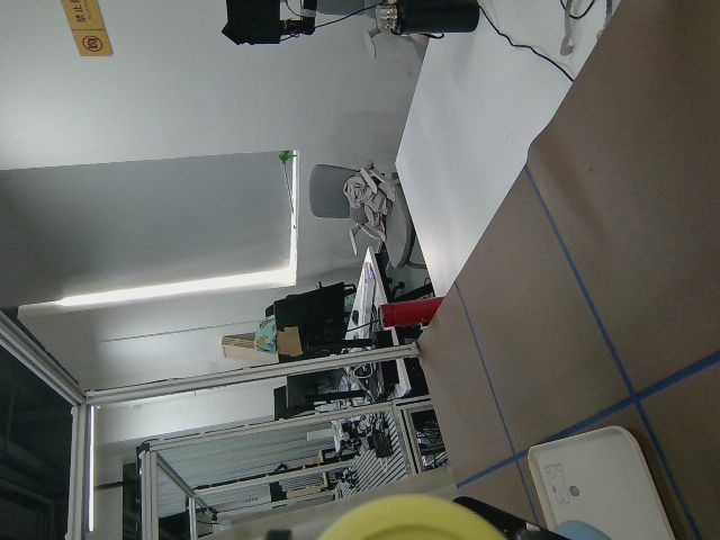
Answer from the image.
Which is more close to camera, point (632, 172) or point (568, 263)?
point (632, 172)
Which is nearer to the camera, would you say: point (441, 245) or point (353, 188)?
point (441, 245)
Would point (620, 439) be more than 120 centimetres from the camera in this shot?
no
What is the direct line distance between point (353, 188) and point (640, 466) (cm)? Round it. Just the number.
253
